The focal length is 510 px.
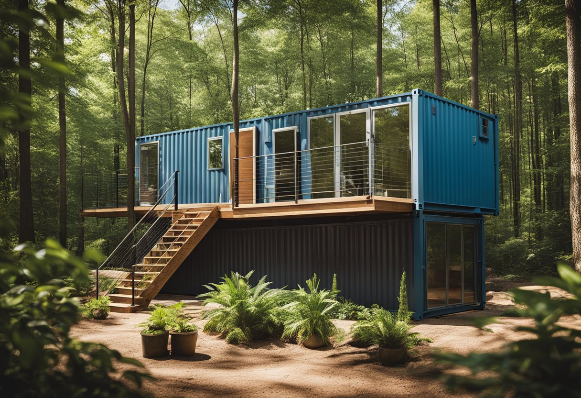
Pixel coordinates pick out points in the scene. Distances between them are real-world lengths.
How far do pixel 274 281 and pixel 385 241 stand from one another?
3.55 meters

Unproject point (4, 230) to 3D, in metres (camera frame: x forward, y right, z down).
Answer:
(1.55, -0.88, 0.10)

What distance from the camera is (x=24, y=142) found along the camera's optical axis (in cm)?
1375

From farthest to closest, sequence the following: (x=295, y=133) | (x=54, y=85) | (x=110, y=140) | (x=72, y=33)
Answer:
1. (x=110, y=140)
2. (x=72, y=33)
3. (x=54, y=85)
4. (x=295, y=133)

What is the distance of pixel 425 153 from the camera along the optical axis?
11.1 meters

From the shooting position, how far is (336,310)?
1096 cm

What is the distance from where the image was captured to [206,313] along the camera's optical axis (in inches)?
378

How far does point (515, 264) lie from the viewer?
805 inches

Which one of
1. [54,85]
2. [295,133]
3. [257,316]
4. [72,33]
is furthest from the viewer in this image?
[72,33]

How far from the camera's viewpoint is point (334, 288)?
343 inches

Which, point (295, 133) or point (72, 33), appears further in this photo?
point (72, 33)

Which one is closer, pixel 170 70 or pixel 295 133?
pixel 295 133

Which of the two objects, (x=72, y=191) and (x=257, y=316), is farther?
(x=72, y=191)

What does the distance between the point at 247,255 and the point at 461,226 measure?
5.80m

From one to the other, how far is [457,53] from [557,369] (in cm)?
3276

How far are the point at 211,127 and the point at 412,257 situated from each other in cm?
731

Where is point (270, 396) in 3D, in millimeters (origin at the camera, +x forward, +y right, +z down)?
(5734, -225, 2242)

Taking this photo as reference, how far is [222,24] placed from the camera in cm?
3238

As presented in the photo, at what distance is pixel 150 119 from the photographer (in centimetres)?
2808

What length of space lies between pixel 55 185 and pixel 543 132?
27.1m

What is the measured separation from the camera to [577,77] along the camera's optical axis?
14.0m

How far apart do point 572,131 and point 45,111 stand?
1930 centimetres

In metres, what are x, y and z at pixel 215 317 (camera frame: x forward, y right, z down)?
(9.23, -1.37, 2.17)
